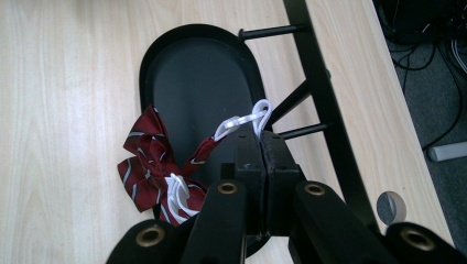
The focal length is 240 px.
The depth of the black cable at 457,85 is 1352 millimeters.
